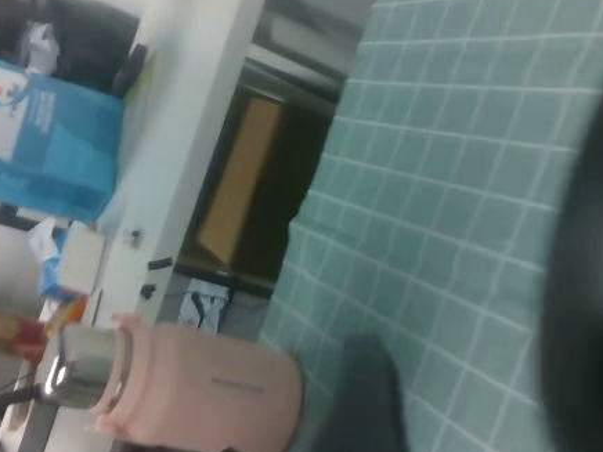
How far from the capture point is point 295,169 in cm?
204.0

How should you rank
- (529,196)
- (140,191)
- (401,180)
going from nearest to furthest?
(529,196), (401,180), (140,191)

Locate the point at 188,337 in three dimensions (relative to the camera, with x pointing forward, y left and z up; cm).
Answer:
(76.6, 10.4, -10.4)

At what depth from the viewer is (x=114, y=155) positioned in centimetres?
161.2

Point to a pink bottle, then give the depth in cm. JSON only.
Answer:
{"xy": [192, 401], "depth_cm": 73.2}

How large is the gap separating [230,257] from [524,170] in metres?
1.427

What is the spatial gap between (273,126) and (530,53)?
135.1 centimetres

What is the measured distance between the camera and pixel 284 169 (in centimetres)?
202.3

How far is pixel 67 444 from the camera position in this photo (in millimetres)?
1302

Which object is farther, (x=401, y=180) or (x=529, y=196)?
(x=401, y=180)

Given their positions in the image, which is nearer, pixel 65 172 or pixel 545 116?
pixel 545 116

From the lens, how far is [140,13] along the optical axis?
200.5 cm

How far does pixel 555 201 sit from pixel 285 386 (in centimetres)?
32.2

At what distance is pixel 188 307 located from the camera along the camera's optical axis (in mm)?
3011

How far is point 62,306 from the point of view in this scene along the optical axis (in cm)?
157.3

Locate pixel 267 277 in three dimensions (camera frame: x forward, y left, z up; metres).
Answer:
(2.078, 0.085, -0.128)

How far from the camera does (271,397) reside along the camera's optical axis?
30.32 inches

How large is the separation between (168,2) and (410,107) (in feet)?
3.368
